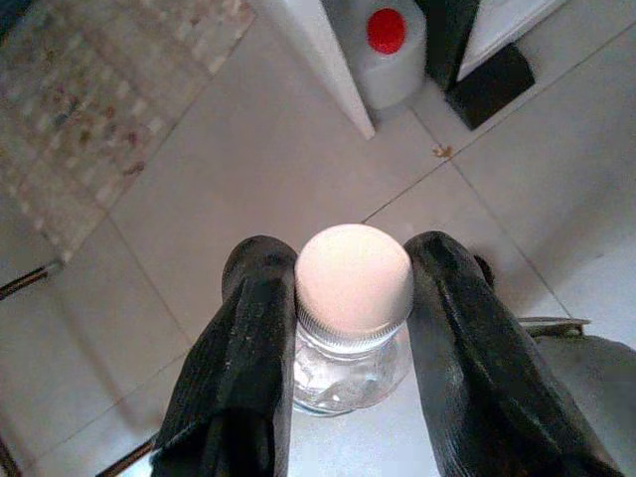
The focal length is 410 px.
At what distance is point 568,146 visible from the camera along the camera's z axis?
584mm

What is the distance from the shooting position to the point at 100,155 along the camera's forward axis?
0.795 m

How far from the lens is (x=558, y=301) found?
0.588m

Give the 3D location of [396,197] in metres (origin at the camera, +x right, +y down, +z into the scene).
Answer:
(0.121, -0.064, 0.644)

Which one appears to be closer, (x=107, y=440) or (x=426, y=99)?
(x=426, y=99)

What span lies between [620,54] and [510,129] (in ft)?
0.579

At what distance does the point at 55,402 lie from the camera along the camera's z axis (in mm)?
847

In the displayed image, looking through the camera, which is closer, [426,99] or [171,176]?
[426,99]

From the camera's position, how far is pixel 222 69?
726 millimetres

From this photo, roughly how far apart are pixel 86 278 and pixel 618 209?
944 millimetres

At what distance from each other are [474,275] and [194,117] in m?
0.751

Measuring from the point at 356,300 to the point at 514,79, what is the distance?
607 mm

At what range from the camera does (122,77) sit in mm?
780

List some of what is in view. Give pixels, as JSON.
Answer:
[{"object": "clear bottle", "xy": [348, 372]}]

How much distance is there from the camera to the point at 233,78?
28.36 inches

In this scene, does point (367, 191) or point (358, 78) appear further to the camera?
point (367, 191)

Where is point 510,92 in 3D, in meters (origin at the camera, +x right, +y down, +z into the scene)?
(0.276, -0.210, 0.580)

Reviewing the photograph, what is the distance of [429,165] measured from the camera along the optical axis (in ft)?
2.067
